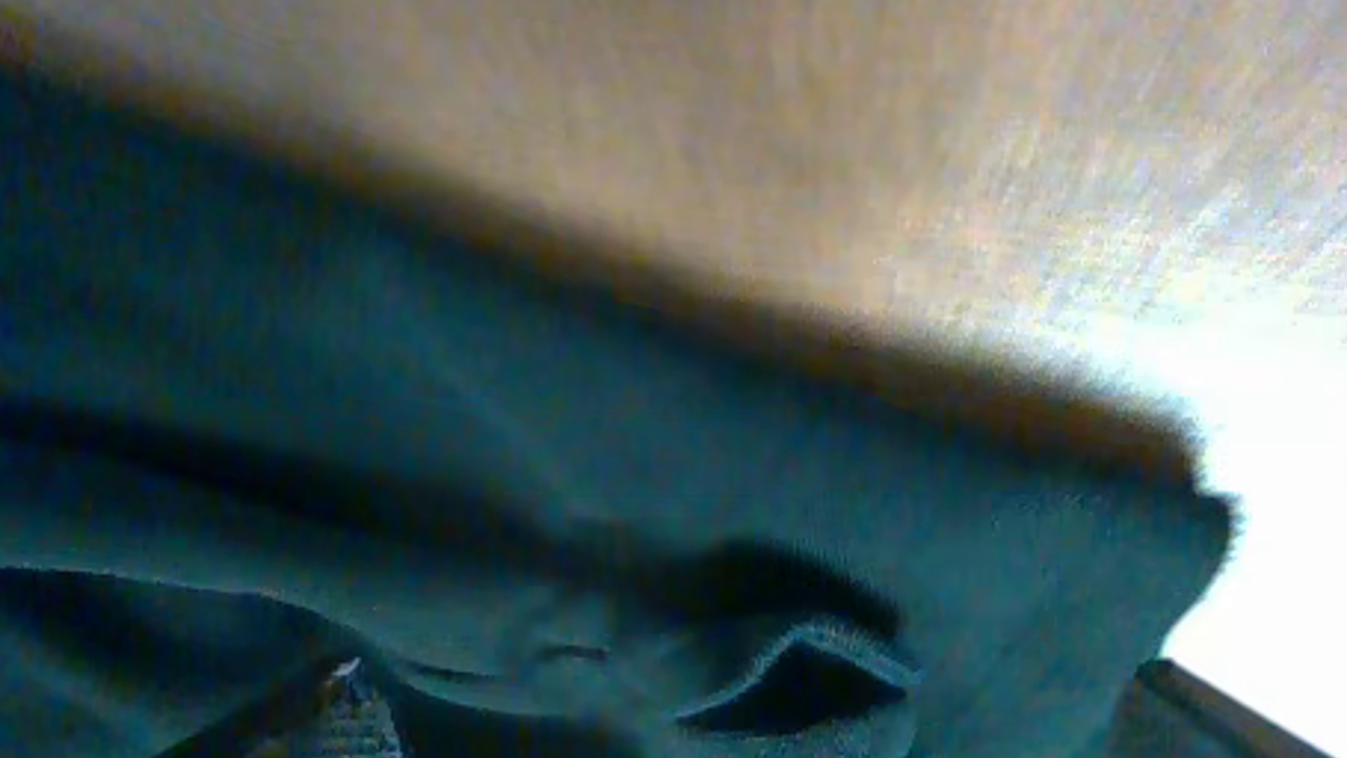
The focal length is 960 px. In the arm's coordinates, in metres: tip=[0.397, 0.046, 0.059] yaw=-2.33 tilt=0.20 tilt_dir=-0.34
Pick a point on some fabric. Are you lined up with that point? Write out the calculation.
Fabric: pixel (226, 436)
Where the gripper would land: (779, 480)
Gap right in the image ≈ -0.097 m
Gap up in the image ≈ 0.003 m
Image right, in the arm's axes = (cos(yaw), sin(yaw)) = (cos(-2.33), sin(-2.33)) = (-0.688, -0.725)
Image up, in the arm's axes = (-sin(yaw), cos(yaw)) = (0.725, -0.688)
Move = gap right · image right + gap up · image up = -0.097 · (-0.688, -0.725) + 0.003 · (0.725, -0.688) = (0.069, 0.068) m
New position = tip + move = (0.397, 0.046) + (0.069, 0.068) = (0.466, 0.114) m
Length of the move = √(0.069² + 0.068²) = 0.097 m
Lined up (within 0.02 m)? 0.097 ≥ 0.02, so no
